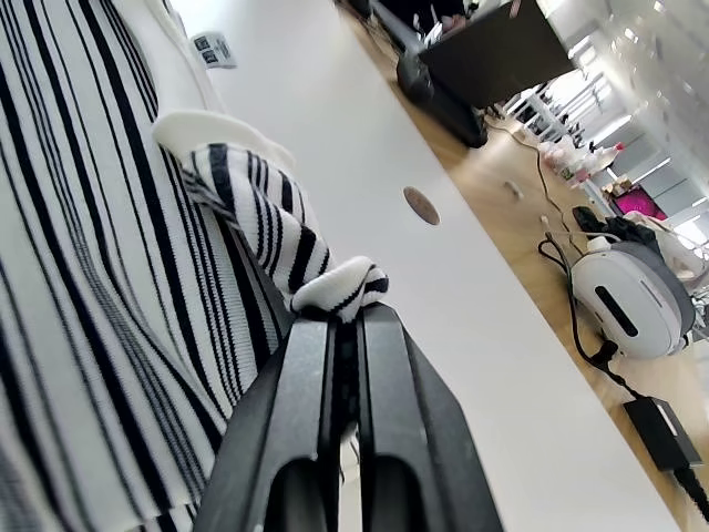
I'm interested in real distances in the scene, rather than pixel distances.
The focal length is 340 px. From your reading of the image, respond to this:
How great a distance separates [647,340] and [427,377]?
0.529 meters

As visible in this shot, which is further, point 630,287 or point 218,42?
point 630,287

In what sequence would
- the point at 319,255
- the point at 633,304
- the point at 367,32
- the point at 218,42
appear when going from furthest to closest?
the point at 367,32
the point at 633,304
the point at 218,42
the point at 319,255

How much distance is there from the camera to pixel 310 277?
0.084 metres

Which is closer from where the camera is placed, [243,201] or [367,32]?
[243,201]

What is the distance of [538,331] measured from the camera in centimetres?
36.7

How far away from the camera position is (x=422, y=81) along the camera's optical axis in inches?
21.95

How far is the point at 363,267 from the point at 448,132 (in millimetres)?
617

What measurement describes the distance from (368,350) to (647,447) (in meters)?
0.498

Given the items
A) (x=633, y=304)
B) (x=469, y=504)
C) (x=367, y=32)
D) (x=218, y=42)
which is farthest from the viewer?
(x=367, y=32)

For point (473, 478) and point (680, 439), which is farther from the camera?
point (680, 439)

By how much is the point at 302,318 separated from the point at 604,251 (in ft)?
1.794

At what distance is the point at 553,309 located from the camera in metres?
0.428

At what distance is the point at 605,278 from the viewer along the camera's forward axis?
466mm

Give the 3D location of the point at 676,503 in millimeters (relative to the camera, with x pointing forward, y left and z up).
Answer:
(355, -351, -240)

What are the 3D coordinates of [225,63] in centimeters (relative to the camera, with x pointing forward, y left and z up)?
(27.3, 10.5, 17.8)

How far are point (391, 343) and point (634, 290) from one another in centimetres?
52.2

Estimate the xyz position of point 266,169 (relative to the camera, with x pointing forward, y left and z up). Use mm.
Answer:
(104, 27, 36)

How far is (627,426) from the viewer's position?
385 millimetres

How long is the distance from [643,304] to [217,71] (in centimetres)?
54.9

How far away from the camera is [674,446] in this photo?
37.1cm

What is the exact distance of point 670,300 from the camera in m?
0.438

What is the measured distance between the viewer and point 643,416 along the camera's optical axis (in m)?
0.393
